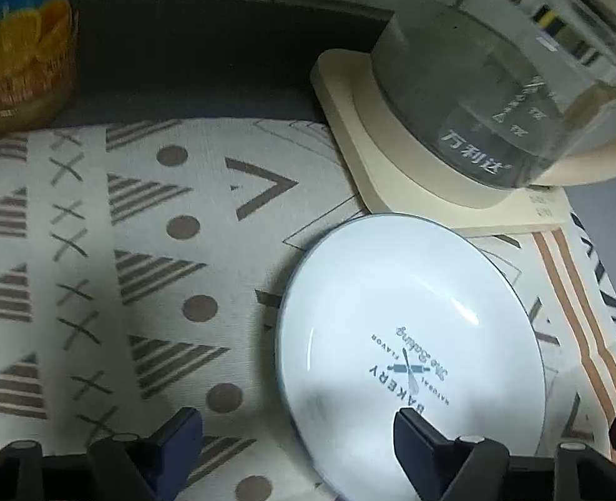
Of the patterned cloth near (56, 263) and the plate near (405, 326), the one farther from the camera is the plate.
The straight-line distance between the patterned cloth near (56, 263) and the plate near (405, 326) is 19.9 cm.
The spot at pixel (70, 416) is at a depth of 18.1 cm.
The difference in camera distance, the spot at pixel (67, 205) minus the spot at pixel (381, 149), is -7.3 cm.
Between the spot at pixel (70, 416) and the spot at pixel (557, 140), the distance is 30.3 cm.
